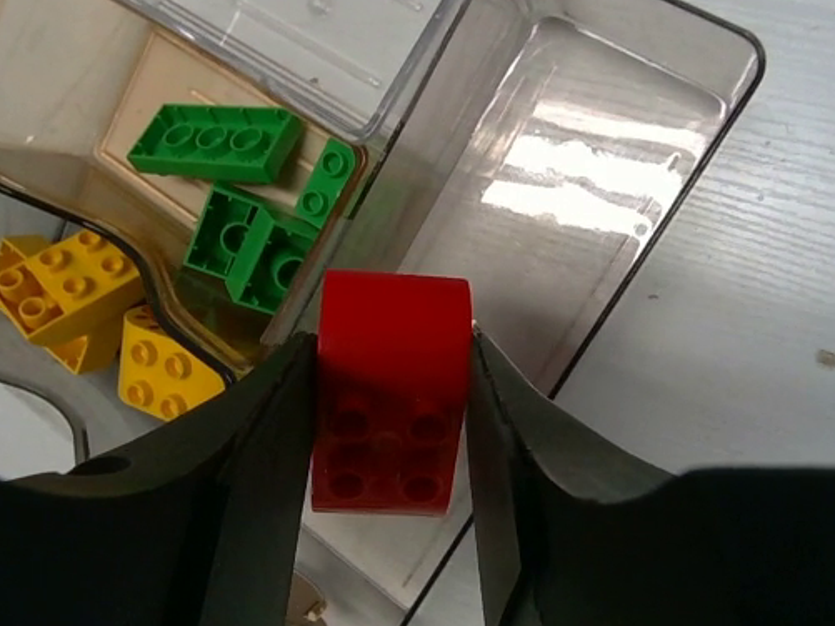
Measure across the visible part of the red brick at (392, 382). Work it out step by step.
Physical size ≈ 5.6 cm
Opposite edges: (387, 513), (397, 273)
Size in the image = √((397 - 387)² + (513 - 273)²) = 240 px
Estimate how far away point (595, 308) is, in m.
0.226
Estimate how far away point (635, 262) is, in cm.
22.0
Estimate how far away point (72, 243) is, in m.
0.259
